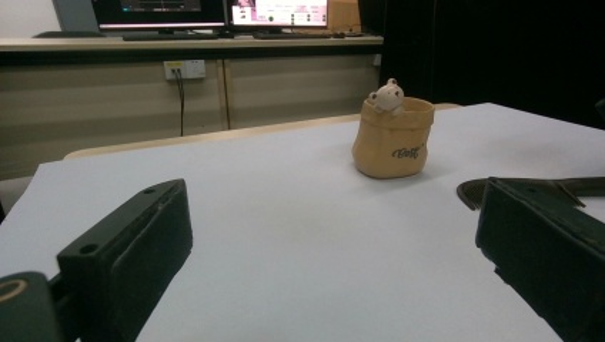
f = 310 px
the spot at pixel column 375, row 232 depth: 26 cm
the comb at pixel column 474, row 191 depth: 32 cm
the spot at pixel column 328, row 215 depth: 29 cm
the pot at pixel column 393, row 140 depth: 33 cm
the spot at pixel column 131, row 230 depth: 6 cm
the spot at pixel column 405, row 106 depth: 37 cm
